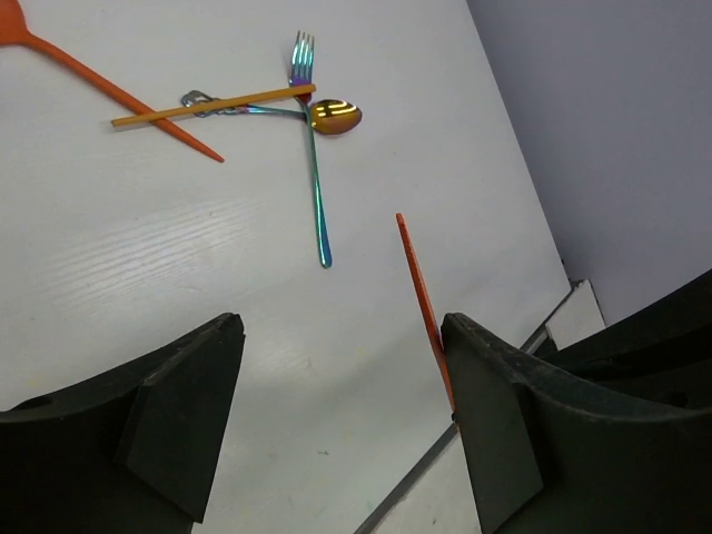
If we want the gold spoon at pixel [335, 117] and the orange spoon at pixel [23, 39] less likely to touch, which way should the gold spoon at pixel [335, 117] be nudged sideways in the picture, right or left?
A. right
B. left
A.
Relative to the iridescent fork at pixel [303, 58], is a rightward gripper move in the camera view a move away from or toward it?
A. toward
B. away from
B.
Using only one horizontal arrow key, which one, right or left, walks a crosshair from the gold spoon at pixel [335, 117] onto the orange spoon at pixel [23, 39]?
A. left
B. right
A.
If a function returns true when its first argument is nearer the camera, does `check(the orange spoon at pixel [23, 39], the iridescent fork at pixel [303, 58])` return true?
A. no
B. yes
B.
